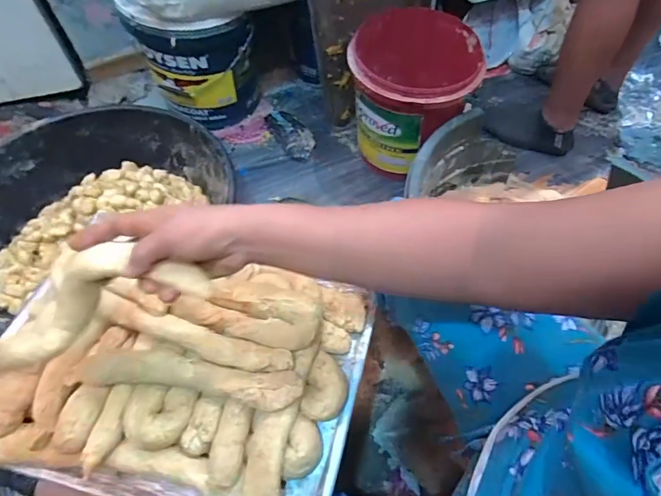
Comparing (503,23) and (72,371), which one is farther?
(503,23)

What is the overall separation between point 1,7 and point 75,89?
0.24 metres

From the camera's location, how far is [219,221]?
0.36 metres

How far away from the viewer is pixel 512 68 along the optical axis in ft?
3.96

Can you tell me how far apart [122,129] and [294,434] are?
2.780ft

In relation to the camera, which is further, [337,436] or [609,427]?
[337,436]

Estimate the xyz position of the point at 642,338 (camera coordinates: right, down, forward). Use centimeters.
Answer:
(19.9, 5.7, 25.1)

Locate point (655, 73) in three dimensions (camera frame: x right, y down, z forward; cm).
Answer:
(100.2, -53.9, 118.3)

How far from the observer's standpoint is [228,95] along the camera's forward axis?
1070 mm

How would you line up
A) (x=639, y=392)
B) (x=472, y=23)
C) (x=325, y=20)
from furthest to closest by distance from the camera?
(x=472, y=23) > (x=325, y=20) > (x=639, y=392)

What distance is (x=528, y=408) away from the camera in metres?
0.36

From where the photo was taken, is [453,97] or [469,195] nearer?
[453,97]

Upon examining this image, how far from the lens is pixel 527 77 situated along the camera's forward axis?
3.953ft

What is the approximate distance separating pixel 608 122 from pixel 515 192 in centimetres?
41.6

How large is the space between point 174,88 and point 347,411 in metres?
0.89

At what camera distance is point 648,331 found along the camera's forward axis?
248 mm

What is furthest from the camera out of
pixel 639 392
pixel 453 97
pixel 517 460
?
pixel 453 97

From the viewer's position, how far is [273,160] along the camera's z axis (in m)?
1.11

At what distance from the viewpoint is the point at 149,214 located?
1.229ft

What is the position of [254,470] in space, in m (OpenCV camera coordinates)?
(-0.076, 0.226, 0.439)

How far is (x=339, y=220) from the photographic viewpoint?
0.37 meters

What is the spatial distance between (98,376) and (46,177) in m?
0.72

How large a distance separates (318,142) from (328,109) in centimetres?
10.5
